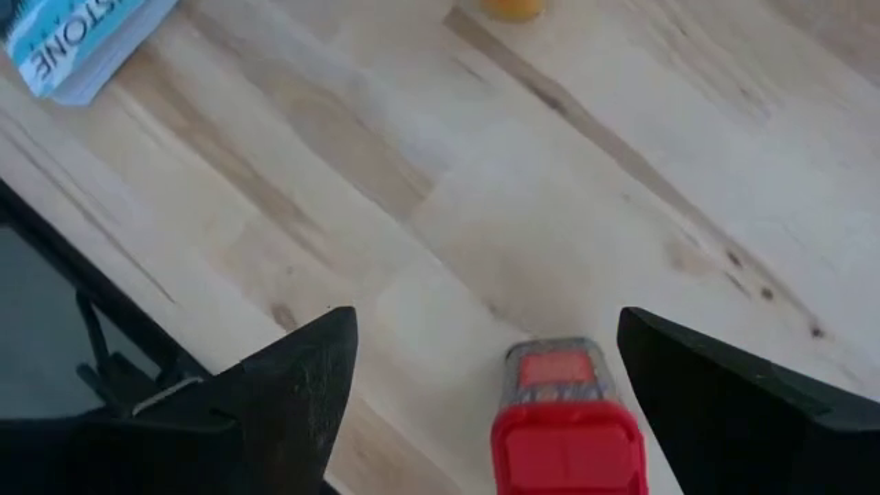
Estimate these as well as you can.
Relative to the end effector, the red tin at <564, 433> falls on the right.
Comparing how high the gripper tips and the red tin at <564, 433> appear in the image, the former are higher.
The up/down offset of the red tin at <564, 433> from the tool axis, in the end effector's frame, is 48 mm down.
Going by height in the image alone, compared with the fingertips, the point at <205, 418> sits lower.
